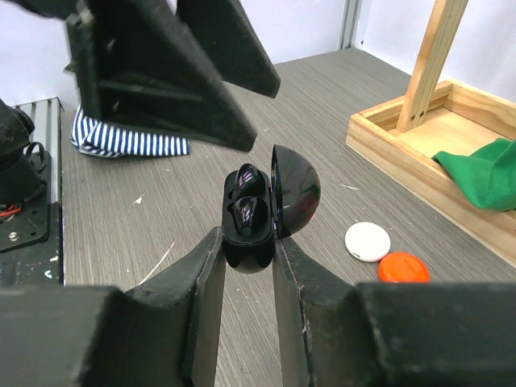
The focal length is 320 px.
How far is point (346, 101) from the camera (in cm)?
60.5
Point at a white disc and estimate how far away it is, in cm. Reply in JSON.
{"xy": [367, 240], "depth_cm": 35.5}
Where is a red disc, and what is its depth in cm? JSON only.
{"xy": [404, 266], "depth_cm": 32.3}
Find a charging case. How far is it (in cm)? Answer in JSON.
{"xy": [295, 189], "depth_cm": 11.3}
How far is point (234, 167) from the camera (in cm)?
47.8
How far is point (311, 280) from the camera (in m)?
0.084
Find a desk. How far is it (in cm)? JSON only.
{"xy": [162, 218], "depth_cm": 40.9}
